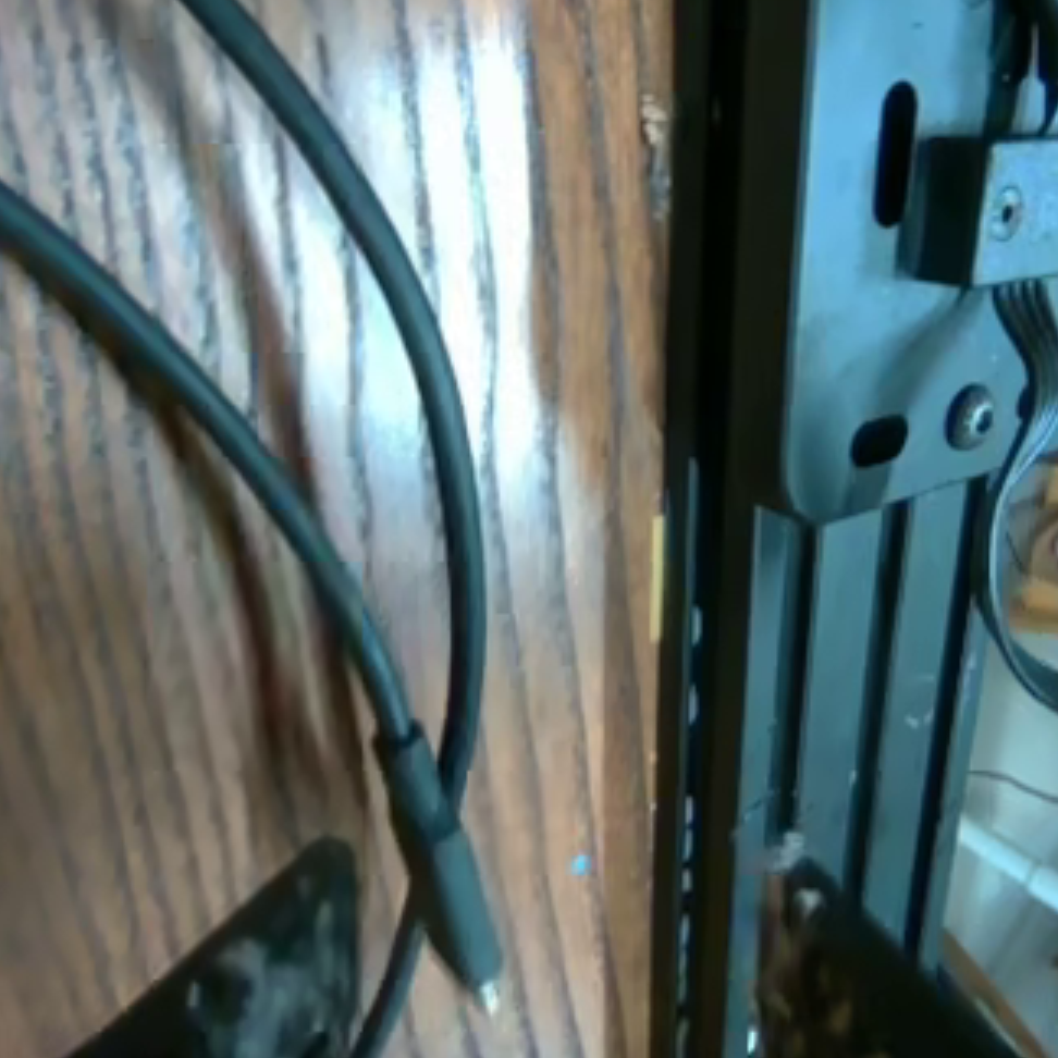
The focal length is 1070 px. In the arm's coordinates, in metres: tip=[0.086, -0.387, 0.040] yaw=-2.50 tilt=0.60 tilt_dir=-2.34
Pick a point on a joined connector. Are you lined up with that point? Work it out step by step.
Joined connector: at (435, 850)
Going straight down, the gripper lands at: (378, 706)
Gap right in the picture: about 0.003 m
Gap up in the picture: about -0.019 m
Picture right, in the arm's axes = (cos(yaw), sin(yaw)) = (cos(-2.50), sin(-2.50)) = (-0.801, -0.598)
Picture up, in the arm's axes = (-sin(yaw), cos(yaw)) = (0.598, -0.801)
Move = gap right * picture right + gap up * picture up = 0.003 * (-0.801, -0.598) + (-0.019) * (0.598, -0.801) = (-0.014, 0.013) m
Goal = tip + move = (0.086, -0.387) + (-0.014, 0.013) = (0.072, -0.374) m
Length of the move = sqrt((-0.014)^2 + 0.013^2) = 0.019 m
Lined up (within 0.02 m)? 0.019 < 0.02, so yes
